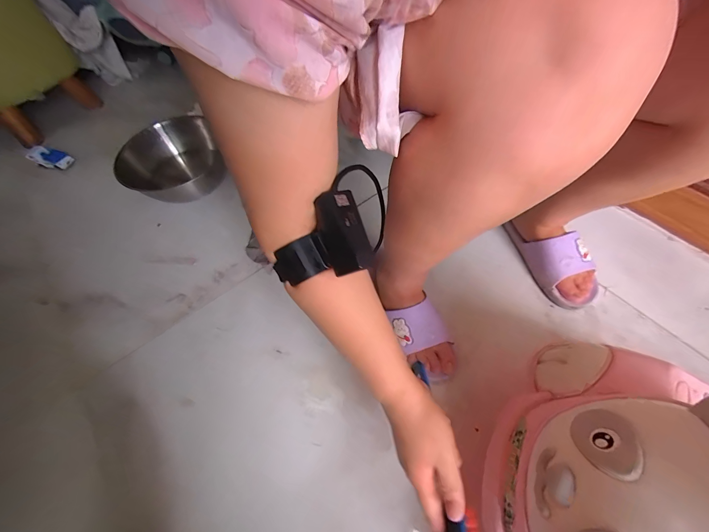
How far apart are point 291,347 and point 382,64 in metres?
0.433

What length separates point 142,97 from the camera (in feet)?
3.136

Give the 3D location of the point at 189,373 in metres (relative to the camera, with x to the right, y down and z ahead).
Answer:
(-0.262, 0.171, 0.475)

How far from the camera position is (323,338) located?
0.518 metres

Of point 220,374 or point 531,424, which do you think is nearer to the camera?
point 531,424

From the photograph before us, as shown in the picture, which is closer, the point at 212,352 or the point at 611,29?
the point at 611,29

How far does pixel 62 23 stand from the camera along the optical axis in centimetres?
68.3

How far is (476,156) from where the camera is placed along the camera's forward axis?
187 millimetres

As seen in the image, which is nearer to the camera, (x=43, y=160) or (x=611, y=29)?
(x=611, y=29)

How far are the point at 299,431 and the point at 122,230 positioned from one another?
760mm

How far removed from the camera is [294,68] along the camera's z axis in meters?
0.145

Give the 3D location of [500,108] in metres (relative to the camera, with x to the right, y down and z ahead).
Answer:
(0.083, -0.089, 0.170)

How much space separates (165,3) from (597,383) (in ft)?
1.511

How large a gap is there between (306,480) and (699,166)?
0.558 m

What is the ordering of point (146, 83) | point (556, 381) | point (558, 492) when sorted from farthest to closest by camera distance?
point (146, 83), point (556, 381), point (558, 492)

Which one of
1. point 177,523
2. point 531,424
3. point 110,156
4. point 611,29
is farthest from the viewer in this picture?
point 110,156

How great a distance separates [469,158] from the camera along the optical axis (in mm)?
190

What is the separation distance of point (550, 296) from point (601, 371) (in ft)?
0.708

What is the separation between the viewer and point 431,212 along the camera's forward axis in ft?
0.772

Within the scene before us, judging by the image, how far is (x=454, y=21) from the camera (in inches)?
6.86

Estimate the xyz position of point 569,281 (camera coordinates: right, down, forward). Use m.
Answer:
(0.373, 0.027, 0.519)

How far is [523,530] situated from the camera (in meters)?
0.268

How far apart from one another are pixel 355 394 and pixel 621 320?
0.453 metres
